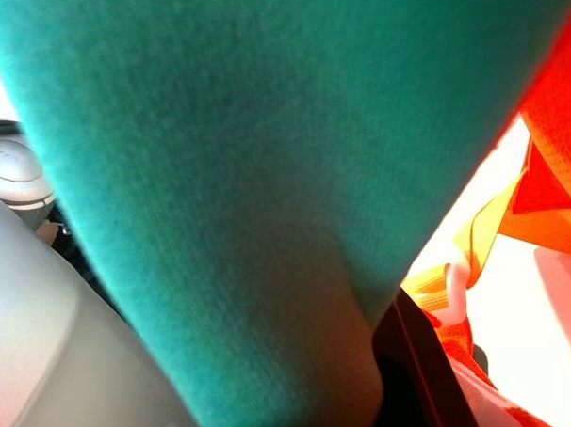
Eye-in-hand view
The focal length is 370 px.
Give the depth of the point at <300, 314> relative to the camera. (Unit: cm) A rough figure will do. Answer in a sentence. From the viewpoint of this photo, the point at <300, 314> is 6cm away.
Depth check: which is nearer the camera, the point at <244, 225> or the point at <543, 372>? Answer in a sentence. In the depth comparison of the point at <244, 225> and the point at <543, 372>, the closer one is the point at <244, 225>.
For the point at <524, 309> and the point at <163, 87>, which is farther from the camera? Answer in a sentence. Looking at the point at <524, 309> and the point at <163, 87>, the one further back is the point at <524, 309>.
How much distance separates the camera from the point at <46, 104> (cm)? A rough figure will do. Answer in a sentence. The distance from the camera to the point at <46, 104> comes out to 7cm.
Length of the straight line joining the point at <244, 225> and the point at <163, 87> (cm)? A rough figure will do. Answer in a sentence. The real-world distance between the point at <244, 225> and the point at <163, 87> is approximately 3cm.
What's the camera depth reading for the point at <36, 84> (cm)? A rough figure will do. Answer in a sentence. The estimated depth of the point at <36, 84> from the camera is 7cm.
